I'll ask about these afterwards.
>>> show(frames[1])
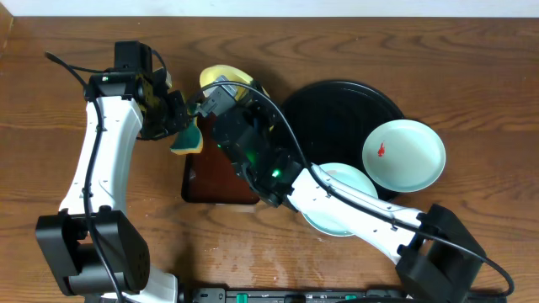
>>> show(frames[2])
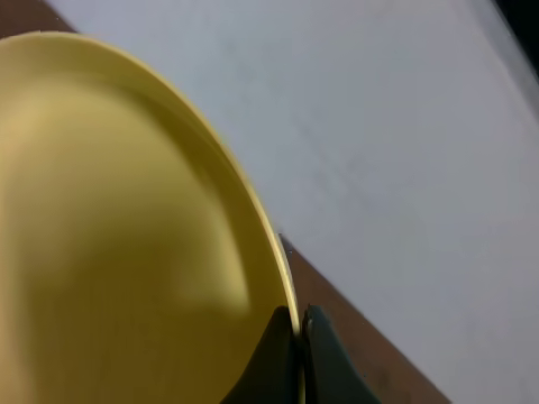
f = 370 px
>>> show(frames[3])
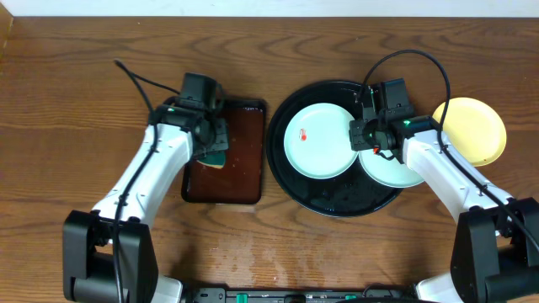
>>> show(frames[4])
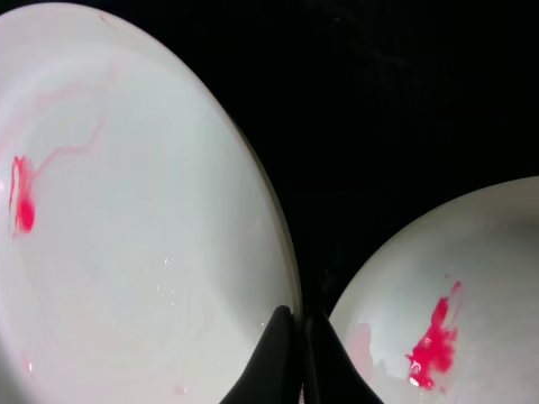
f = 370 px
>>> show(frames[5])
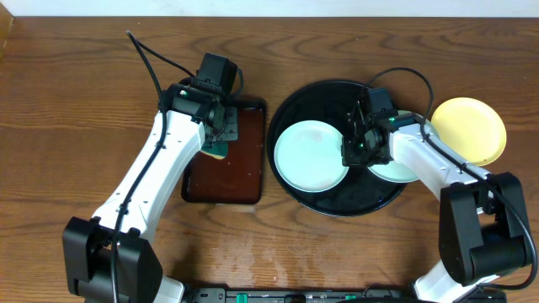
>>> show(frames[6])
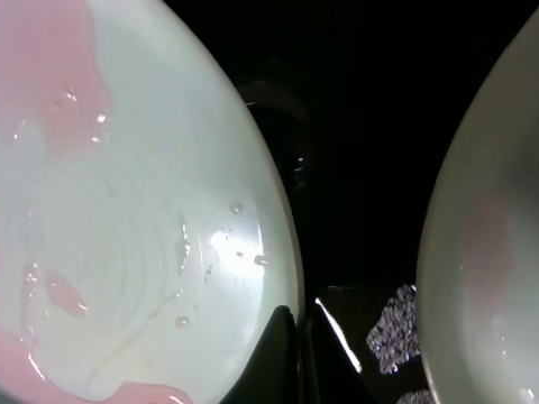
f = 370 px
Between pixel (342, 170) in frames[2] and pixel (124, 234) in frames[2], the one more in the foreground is pixel (124, 234) in frames[2].
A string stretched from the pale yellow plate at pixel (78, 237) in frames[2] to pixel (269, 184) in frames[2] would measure 15 inches.
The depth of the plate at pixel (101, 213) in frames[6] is 5 inches.
